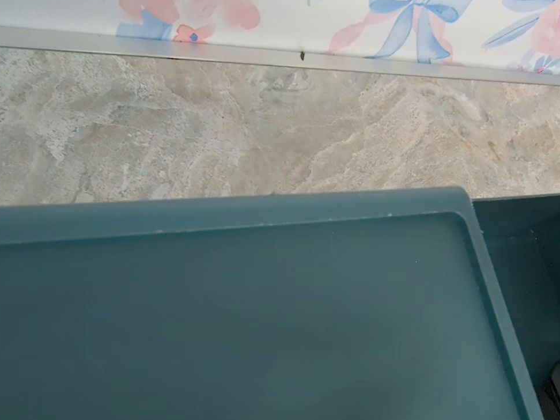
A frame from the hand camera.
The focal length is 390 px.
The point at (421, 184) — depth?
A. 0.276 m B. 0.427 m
B
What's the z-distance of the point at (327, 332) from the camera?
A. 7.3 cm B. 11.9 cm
B
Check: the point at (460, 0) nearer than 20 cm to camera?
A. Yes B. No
B
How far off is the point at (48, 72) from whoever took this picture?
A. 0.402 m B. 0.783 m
A
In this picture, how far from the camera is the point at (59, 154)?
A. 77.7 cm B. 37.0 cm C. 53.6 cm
B
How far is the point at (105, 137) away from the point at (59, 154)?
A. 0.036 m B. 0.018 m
A
